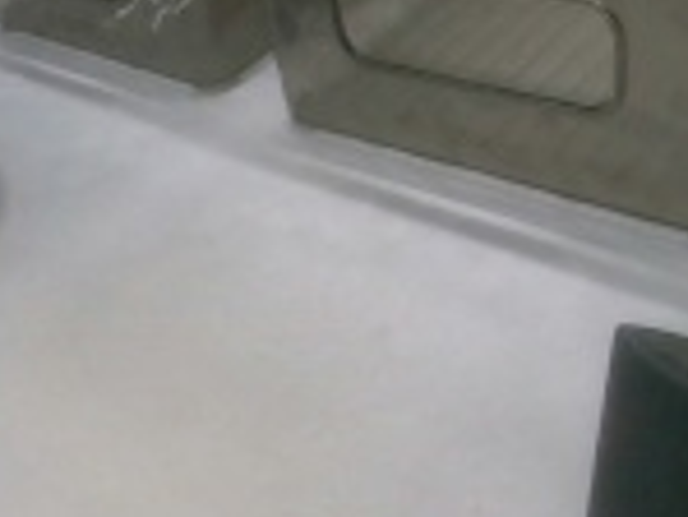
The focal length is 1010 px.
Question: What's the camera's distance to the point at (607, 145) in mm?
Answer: 264

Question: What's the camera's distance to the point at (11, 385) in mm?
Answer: 264

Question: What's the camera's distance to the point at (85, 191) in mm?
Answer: 330

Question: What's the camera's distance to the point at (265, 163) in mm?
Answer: 325

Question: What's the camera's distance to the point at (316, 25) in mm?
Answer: 300

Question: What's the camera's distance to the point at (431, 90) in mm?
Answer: 288

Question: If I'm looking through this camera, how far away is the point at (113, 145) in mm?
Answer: 348

